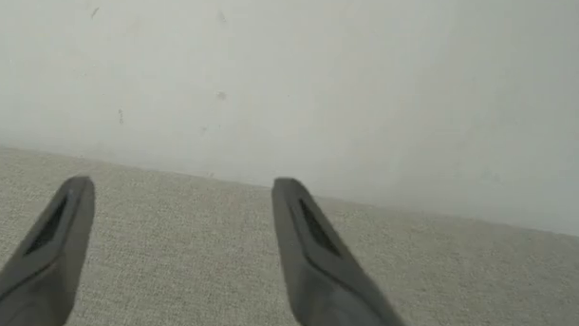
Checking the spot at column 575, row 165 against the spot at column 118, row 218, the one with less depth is the spot at column 118, row 218.
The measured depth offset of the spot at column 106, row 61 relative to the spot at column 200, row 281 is 192 mm.
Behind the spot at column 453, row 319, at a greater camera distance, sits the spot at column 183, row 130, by 215 mm.
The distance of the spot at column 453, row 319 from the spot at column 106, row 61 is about 420 mm.
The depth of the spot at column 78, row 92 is 536 mm.
